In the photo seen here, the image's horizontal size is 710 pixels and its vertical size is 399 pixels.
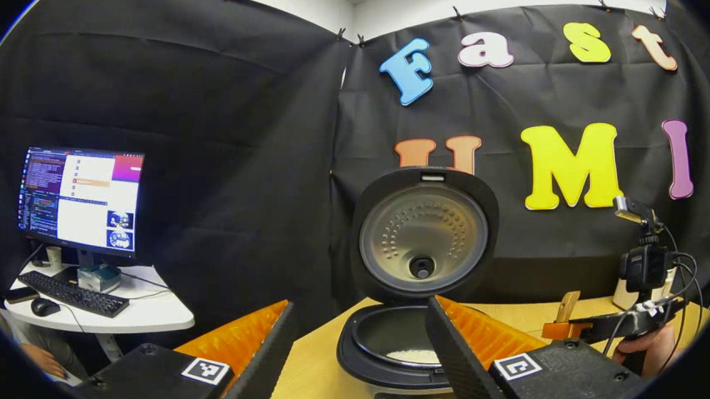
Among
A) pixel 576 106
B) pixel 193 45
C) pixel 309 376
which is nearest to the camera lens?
pixel 309 376

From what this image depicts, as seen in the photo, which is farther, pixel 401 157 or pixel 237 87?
pixel 401 157

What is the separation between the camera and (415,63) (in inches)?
38.32

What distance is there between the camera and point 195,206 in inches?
28.87

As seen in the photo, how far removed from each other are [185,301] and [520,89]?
138.2cm

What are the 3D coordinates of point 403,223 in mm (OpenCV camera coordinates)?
(71, 41, 382)

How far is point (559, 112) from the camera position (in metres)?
0.61

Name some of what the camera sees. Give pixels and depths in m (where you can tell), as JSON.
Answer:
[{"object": "spoon", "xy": [570, 305]}, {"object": "small white desk", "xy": [150, 314]}, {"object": "monitor", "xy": [82, 198]}, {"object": "rice cooker", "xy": [398, 389], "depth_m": 0.189}]

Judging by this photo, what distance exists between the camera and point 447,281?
1.258ft

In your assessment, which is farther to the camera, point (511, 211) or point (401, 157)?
point (401, 157)

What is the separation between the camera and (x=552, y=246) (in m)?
0.62

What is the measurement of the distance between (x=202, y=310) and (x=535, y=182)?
1171 mm

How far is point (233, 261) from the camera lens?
81.4cm

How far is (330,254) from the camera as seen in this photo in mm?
1064

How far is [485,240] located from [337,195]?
0.76m

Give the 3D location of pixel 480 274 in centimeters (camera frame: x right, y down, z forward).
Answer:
(19.9, 13.8, 37.5)

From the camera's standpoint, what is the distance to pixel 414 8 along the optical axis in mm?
1333

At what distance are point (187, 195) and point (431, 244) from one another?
72.4cm
